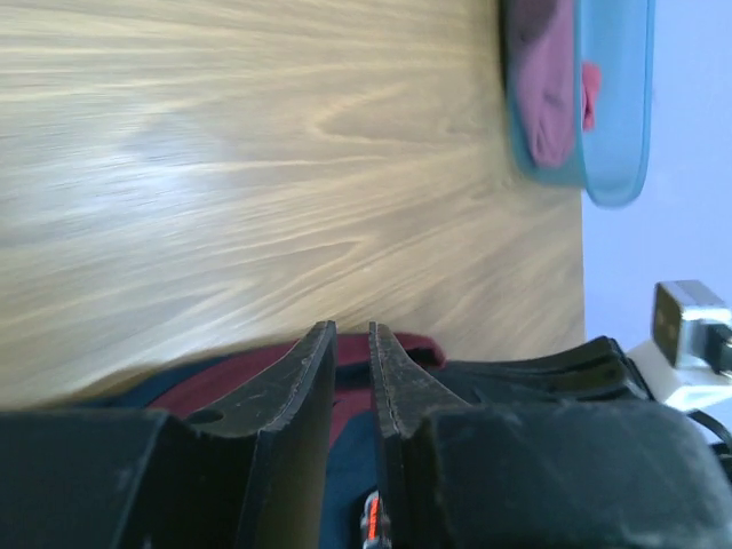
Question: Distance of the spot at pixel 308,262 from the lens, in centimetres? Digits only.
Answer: 25.7

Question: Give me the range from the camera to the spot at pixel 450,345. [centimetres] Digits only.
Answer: 37.5

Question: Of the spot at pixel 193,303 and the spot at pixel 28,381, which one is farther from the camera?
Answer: spot at pixel 193,303

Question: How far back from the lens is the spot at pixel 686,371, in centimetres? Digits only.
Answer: 24.7

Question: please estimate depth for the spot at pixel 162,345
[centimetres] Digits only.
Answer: 19.9

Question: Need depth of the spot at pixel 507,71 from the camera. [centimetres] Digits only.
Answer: 40.7

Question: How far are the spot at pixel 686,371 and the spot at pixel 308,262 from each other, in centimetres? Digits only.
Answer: 22.1

